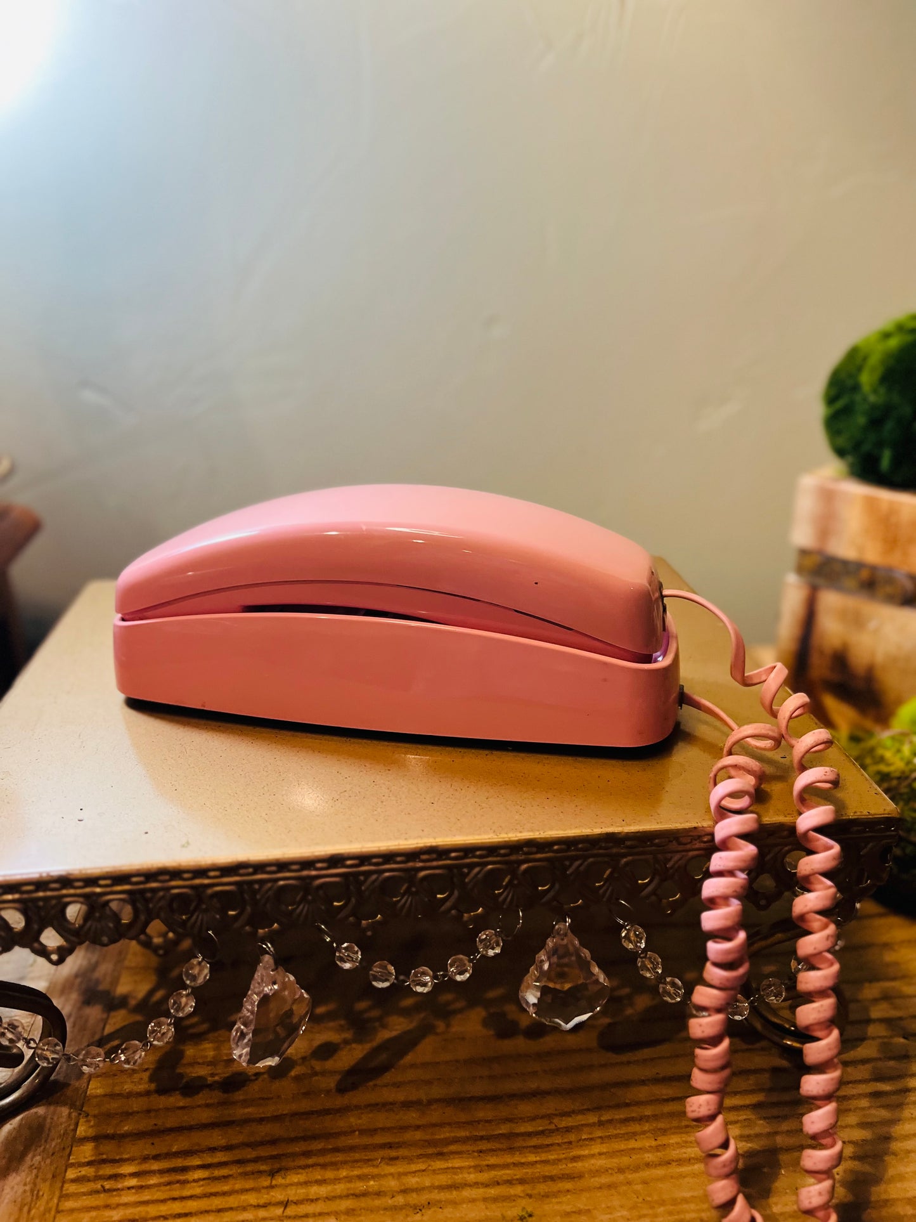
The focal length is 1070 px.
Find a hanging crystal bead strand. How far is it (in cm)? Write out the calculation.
Position in the image: (420, 971)
Endpoints: (337, 964), (520, 928)
Size in pixels = √((520 - 337)² + (964 - 928)²) = 187 px
Real size ≈ 6.5 cm
Depth = focal length × real size / size in pixels = 1070 × 6.5 / 187 = 37.2 cm
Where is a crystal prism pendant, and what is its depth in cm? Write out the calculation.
Position in the image: (269, 1016)
Endpoints: (255, 1067), (283, 968)
Size in pixels = √((283 - 255)² + (1067 - 968)²) = 103 px
Real size ≈ 3.5 cm
Depth = focal length × real size / size in pixels = 1070 × 3.5 / 103 = 36.4 cm
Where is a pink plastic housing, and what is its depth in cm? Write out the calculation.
Position in the image: (403, 621)
Endpoints: (120, 602), (672, 636)
Size in pixels = √((672 - 120)² + (636 - 602)²) = 553 px
Real size ≈ 18.9 cm
Depth = focal length × real size / size in pixels = 1070 × 18.9 / 553 = 36.6 cm
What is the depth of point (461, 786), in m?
0.354
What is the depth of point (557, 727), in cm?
36.6
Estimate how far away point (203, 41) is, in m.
0.508
